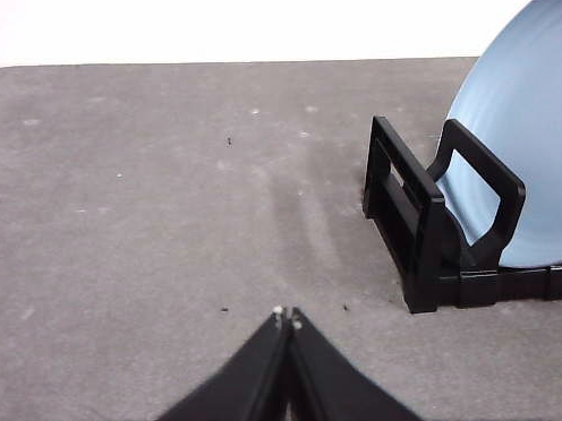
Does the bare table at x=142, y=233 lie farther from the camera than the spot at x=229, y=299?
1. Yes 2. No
1.
